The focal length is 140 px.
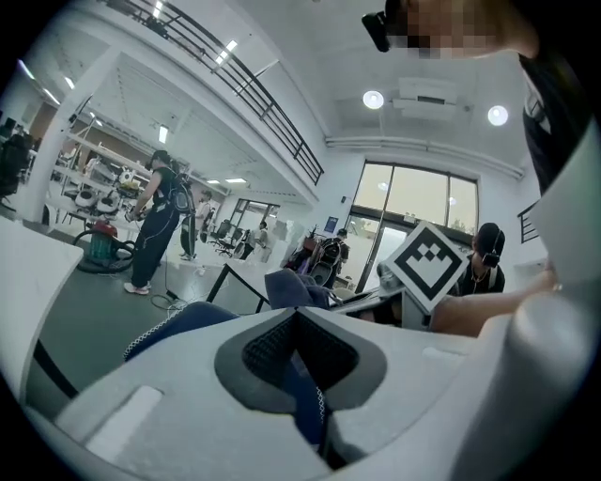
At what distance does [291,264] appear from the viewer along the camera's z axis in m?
3.86

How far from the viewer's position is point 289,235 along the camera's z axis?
431.8 centimetres

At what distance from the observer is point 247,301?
1.90m

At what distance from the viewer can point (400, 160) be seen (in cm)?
352.1

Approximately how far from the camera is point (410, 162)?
3397 millimetres

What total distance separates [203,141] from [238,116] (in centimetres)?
182.9

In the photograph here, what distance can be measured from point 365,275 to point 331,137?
464.5 cm

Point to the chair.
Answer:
[175,328]

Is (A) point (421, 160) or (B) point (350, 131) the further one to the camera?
(B) point (350, 131)

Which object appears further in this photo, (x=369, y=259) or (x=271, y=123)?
(x=369, y=259)

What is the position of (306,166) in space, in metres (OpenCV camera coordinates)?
(0.250, -2.203, 4.018)

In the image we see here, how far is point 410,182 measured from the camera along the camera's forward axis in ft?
11.17

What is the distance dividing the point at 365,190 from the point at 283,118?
311.2cm

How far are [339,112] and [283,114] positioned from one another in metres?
2.41

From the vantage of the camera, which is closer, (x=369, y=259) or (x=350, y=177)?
(x=369, y=259)

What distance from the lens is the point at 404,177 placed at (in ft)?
11.60

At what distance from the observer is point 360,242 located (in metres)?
3.79

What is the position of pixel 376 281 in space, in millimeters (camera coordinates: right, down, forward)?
(2012, 1096, 3319)
